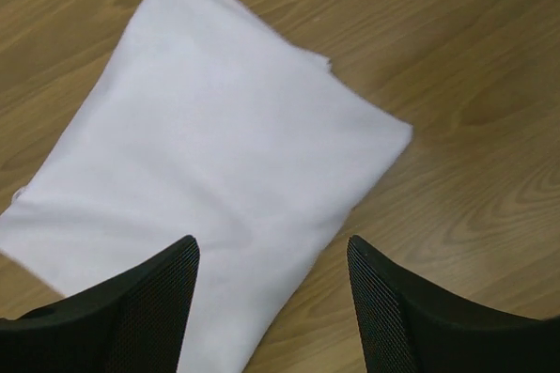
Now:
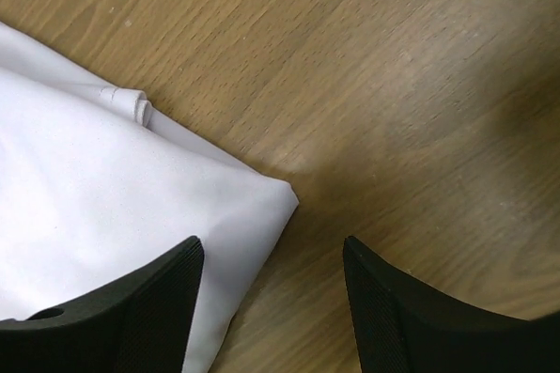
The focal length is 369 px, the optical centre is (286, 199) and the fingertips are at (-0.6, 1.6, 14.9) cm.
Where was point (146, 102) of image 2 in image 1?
[331, 64]
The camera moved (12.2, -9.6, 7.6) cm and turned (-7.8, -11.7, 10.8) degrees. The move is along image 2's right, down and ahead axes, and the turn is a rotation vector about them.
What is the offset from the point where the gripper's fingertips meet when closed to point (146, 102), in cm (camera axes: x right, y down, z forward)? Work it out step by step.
In image 1: (331, 64)
Lens distortion: small
Corrected for the turn = (331, 64) rotated by (7.8, 11.7, -10.8) degrees = (381, -18)
Shift in x = 381 - 146 = 235 px
Pixels from centre = 381 - 286 = 95 px
Depth = (focal length * move right - pixels from centre * move ahead) / shift = (369 * 12.2 - 95 * 7.6) / 235 = (4501.8 - 722) / 235 = 3779.8 / 235 = 16.1 cm
Right of the camera = (x - centre x) * depth / focal length = (146 - 286) * 16.1 / 369 = -6.1 cm
Down from the camera = (y - centre y) * depth / focal length = (102 - 199) * 16.1 / 369 = -4.2 cm
Offset = (right, down, depth) - fingertips = (-6.1, -4.2, 16.1) - (-0.6, 1.6, 14.9) = (-5.5, -5.8, 1.2) cm
Between the fingers? no
